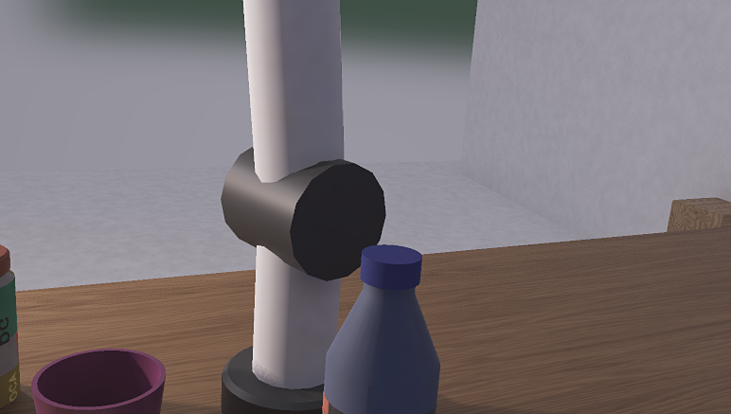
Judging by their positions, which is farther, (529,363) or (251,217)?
(529,363)

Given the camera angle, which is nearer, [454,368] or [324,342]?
[324,342]

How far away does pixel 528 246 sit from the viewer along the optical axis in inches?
40.70

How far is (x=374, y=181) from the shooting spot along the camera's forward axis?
1.646 ft

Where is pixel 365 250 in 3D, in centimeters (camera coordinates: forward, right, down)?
(35.9, 0.0, 2.2)

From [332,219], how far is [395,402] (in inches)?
6.60

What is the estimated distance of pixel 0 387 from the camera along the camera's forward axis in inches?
20.55

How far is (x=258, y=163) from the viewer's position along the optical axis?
1.624 feet

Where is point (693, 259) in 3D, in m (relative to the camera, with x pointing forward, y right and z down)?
(1.033, 0.468, 0.074)

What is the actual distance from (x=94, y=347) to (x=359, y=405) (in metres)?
0.378

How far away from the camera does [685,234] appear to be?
1162 millimetres

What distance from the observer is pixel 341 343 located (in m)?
0.358

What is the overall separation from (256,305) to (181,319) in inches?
8.24

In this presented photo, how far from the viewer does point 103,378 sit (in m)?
0.453

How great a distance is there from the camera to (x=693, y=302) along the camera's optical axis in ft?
2.823

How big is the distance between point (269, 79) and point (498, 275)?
20.64 inches

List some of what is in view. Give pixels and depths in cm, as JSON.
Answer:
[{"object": "bottle", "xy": [383, 351], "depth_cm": 34.5}]
